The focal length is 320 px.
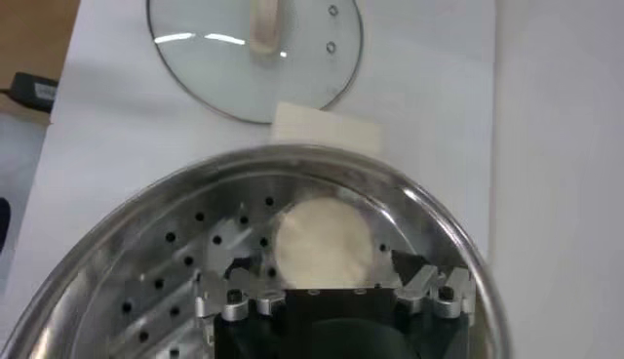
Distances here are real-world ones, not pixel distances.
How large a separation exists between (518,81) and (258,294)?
0.543 m

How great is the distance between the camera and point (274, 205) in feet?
0.863

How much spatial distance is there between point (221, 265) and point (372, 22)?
0.418 m

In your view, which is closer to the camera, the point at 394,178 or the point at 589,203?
the point at 394,178

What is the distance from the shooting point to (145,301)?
24.7 cm

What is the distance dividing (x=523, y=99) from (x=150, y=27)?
0.542 meters

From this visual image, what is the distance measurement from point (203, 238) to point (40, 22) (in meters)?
1.221

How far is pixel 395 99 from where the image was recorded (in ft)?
1.570

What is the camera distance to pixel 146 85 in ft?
1.278

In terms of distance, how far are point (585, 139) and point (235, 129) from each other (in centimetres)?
50.5

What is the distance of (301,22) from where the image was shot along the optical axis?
0.451 metres

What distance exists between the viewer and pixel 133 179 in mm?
372

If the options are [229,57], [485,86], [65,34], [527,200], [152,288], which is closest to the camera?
[152,288]

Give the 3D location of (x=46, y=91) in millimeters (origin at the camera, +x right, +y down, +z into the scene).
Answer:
(-799, -280, 947)

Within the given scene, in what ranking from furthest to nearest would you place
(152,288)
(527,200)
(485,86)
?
(485,86), (527,200), (152,288)

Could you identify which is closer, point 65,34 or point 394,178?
point 394,178

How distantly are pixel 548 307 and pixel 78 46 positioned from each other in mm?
712

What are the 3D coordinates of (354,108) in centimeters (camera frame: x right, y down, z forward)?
(5.7, -10.9, 45.8)

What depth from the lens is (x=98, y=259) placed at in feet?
0.728

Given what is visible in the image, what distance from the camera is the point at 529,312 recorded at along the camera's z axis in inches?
18.03

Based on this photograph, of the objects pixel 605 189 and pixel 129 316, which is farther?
pixel 605 189

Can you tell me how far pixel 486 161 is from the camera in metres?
0.513

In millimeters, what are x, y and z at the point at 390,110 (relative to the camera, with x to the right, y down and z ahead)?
(112, -110, 474)
